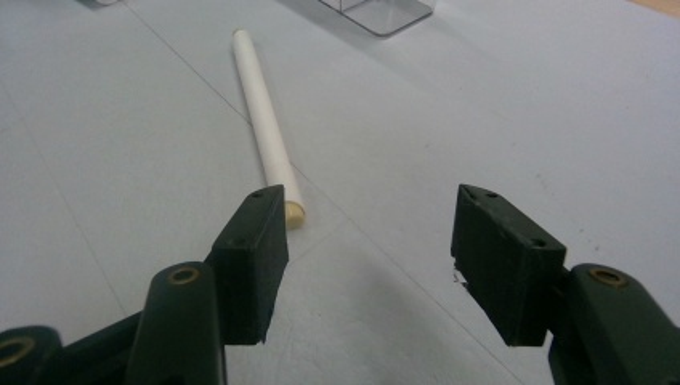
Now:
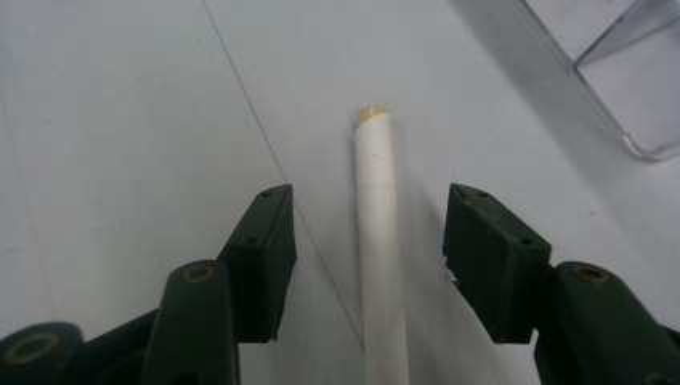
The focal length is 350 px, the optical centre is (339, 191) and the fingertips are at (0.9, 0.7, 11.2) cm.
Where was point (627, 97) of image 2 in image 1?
[369, 20]
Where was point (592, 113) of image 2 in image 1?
[355, 27]
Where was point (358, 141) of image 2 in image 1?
[234, 45]
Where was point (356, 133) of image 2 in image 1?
[232, 42]
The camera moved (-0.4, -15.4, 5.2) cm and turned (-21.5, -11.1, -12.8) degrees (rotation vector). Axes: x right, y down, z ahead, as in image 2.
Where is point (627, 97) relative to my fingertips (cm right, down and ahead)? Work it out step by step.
Match in image 1: (369, 20)
Lens distortion: small
Corrected for the turn = (369, 20) rotated by (21.5, 11.1, 12.8) degrees = (534, -183)
Disparity in y = -183 - 97 = -280 px
Pixels from centre = -183 - 191 = -374 px
Depth = (focal length · move down - pixels from centre · move ahead) / disparity = (350 · (-15.4) - (-374) · 5.2) / (-280) = (-5390 - (-1944.8)) / (-280) = -3445.2 / (-280) = 12.3 cm
Right of the camera ≈ 10.3 cm
Down from the camera ≈ -3.4 cm
From the fingertips = (right, down, depth) - fingertips = (10.3, -3.4, 12.3) - (0.9, 0.7, 11.2) = (9.4, -4.1, 1.1) cm
Between the fingers? no
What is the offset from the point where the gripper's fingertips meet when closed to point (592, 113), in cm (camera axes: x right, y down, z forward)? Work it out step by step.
Match in image 1: (355, 27)
Lens distortion: small
Corrected for the turn = (355, 27) rotated by (21.5, 11.1, 12.8) degrees = (510, -172)
Disparity in y = -172 - 113 = -285 px
Pixels from centre = -172 - 191 = -363 px
Depth = (focal length · move down - pixels from centre · move ahead) / disparity = (350 · (-15.4) - (-363) · 5.2) / (-285) = (-5390 - (-1887.6)) / (-285) = -3502.4 / (-285) = 12.3 cm
Right of the camera = (x - centre x) · depth / focal length = (592 - 339) · 12.3 / 350 = 8.9 cm
Down from the camera = (y - centre y) · depth / focal length = (113 - 191) · 12.3 / 350 = -2.7 cm
From the fingertips = (right, down, depth) - fingertips = (8.9, -2.7, 12.3) - (0.9, 0.7, 11.2) = (8.0, -3.4, 1.1) cm
Between the fingers? no
